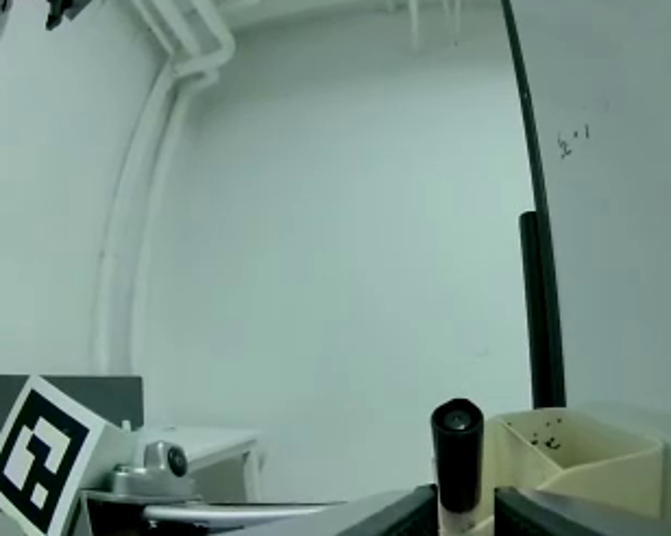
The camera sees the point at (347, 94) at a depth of 7 ft.
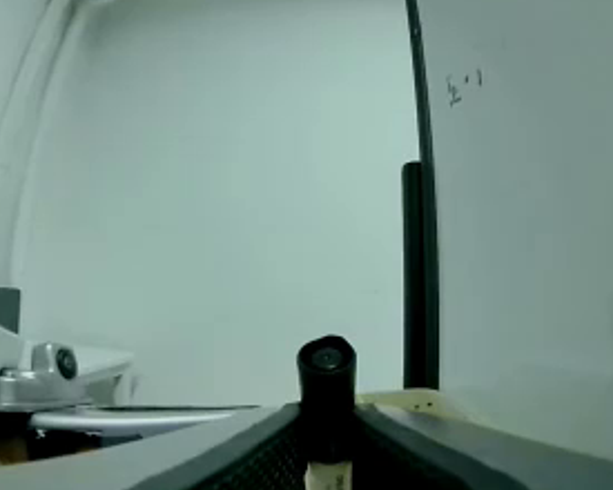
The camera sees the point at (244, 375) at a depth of 5 ft.
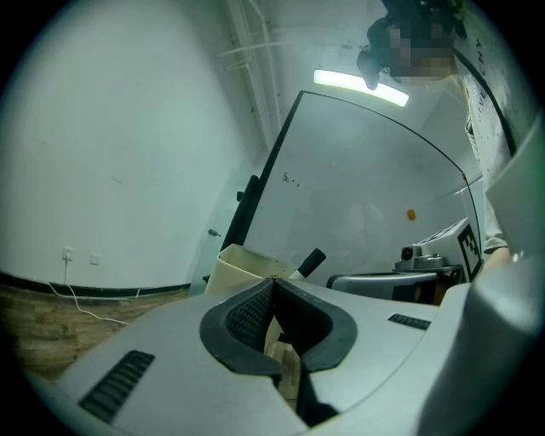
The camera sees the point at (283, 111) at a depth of 7 ft.
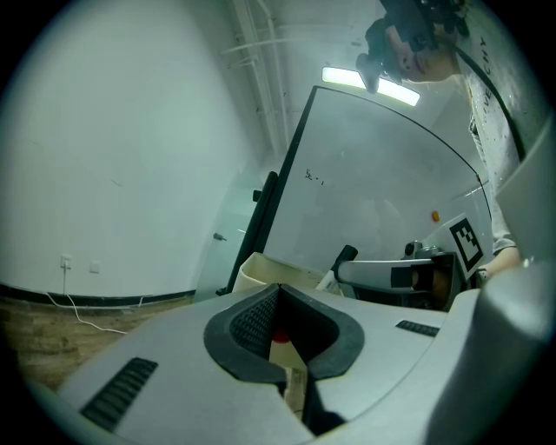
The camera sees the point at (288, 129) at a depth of 8 ft.
